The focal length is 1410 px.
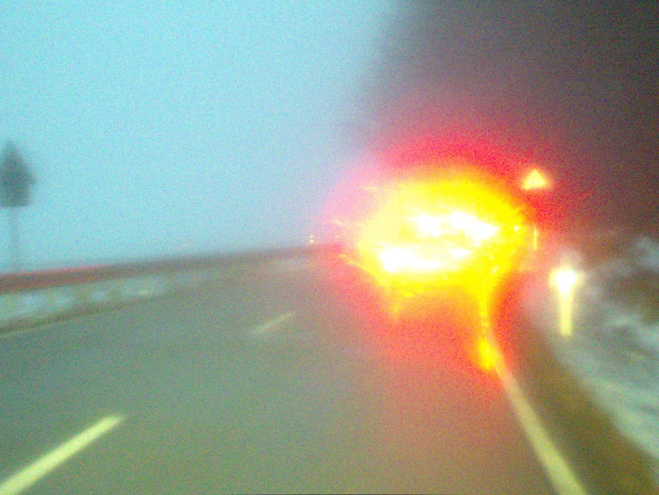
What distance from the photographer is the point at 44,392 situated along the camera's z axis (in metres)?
12.1

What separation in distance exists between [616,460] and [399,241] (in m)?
19.3

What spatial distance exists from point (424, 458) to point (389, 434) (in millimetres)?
881

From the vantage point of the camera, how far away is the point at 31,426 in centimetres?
1012

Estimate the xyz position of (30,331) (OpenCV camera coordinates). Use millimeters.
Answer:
(-3995, 1108, 18872)

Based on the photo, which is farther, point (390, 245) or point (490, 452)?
point (390, 245)

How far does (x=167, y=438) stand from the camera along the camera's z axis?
971cm

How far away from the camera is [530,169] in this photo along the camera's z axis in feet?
139

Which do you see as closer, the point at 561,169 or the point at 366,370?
the point at 366,370

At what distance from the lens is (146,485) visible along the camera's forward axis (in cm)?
797

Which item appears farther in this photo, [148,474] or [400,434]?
[400,434]

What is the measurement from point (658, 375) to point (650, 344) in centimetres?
424

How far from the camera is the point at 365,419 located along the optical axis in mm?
10523

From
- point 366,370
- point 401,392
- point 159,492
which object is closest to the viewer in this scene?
point 159,492

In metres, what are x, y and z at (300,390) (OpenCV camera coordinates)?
(-0.25, 1.25, 12.47)

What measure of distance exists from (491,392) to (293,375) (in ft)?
7.32

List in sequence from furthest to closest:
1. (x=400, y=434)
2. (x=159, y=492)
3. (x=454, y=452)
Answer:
(x=400, y=434)
(x=454, y=452)
(x=159, y=492)

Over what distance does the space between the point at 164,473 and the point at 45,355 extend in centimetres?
764

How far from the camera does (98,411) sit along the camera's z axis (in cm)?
1099

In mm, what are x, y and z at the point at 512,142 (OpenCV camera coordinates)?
(5503, -3130, 42367)

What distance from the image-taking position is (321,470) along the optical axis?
844cm

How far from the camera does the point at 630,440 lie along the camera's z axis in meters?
9.25

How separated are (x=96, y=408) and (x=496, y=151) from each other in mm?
32283
